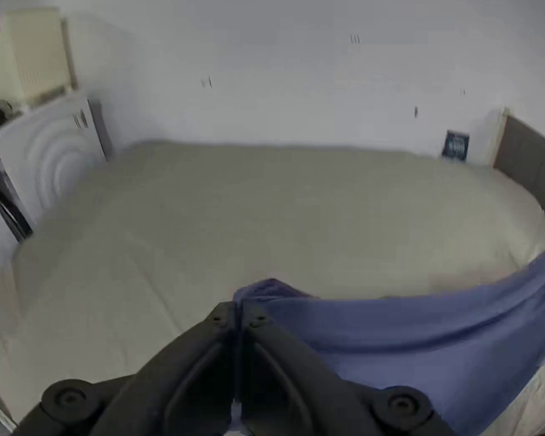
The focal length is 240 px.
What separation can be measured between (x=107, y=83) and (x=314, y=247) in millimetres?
1209

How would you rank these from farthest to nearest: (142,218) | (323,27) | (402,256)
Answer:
(323,27) → (142,218) → (402,256)

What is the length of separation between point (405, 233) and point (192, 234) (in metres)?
0.52

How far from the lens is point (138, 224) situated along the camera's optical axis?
0.55 metres

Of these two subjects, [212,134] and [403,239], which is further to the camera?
[212,134]

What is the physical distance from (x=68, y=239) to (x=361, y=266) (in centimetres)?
74.1

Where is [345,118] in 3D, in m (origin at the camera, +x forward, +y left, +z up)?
(0.970, -0.334, 0.432)

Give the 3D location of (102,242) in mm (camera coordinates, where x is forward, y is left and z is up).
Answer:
(491, 421, -68)

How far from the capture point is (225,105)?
958 millimetres

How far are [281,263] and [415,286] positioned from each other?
0.29m

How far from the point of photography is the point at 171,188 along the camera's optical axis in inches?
26.98

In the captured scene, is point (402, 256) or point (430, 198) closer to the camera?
point (402, 256)

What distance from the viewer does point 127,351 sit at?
30.9cm

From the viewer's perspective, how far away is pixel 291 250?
50.3cm

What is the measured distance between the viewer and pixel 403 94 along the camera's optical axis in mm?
877

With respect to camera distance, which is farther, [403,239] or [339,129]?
[339,129]

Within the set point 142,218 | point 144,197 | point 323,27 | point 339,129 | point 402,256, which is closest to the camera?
point 402,256

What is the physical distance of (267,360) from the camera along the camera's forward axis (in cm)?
7.4

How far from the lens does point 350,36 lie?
748 mm

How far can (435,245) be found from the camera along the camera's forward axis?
1.698ft

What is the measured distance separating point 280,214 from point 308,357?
52.7 cm

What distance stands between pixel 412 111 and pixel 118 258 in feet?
4.11

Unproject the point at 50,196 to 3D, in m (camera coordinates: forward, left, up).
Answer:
(0.651, 0.861, 0.073)
